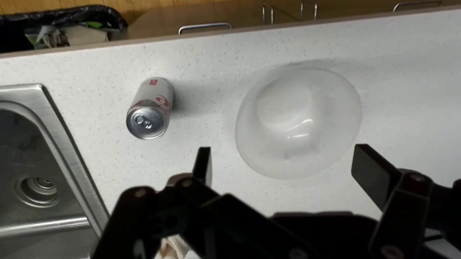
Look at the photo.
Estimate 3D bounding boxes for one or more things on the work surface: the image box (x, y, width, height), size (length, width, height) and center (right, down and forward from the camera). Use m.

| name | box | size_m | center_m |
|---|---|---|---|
| soda can | [126, 77, 48, 62] | [0.054, 0.054, 0.106] | [-0.115, -0.040, 0.394] |
| translucent plastic bowl | [236, 65, 126, 114] | [0.192, 0.188, 0.085] | [0.106, -0.015, 0.447] |

